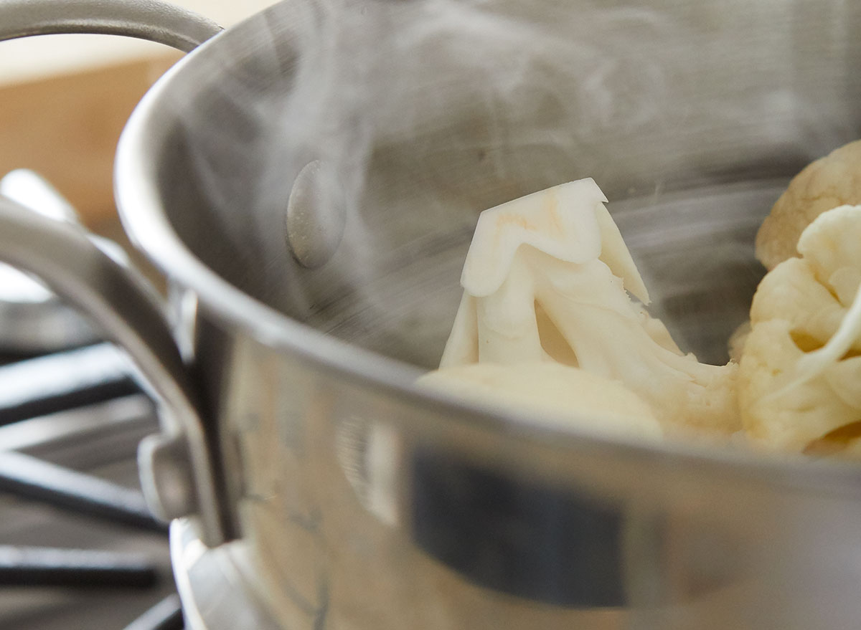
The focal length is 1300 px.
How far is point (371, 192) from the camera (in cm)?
25.9
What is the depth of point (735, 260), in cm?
28.6
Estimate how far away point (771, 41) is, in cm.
28.0
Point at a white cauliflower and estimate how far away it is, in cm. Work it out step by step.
Position in the image: (580, 308)
Edge pixels: (476, 231), (740, 427)
Span in pixels = √((740 − 476)² + (427 − 231)²) = 329 px
True span ≈ 6.0 cm
Depth = focal length × true span ÷ span in pixels = 1300 × 6.0 ÷ 329 = 23.7 cm
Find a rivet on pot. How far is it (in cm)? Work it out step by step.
Position in the image: (314, 216)
Edge pixels: (313, 268), (317, 160)
Span in pixels = √((317 − 313)² + (268 − 160)²) = 108 px
True span ≈ 2.1 cm
Depth = focal length × true span ÷ span in pixels = 1300 × 2.1 ÷ 108 = 25.3 cm
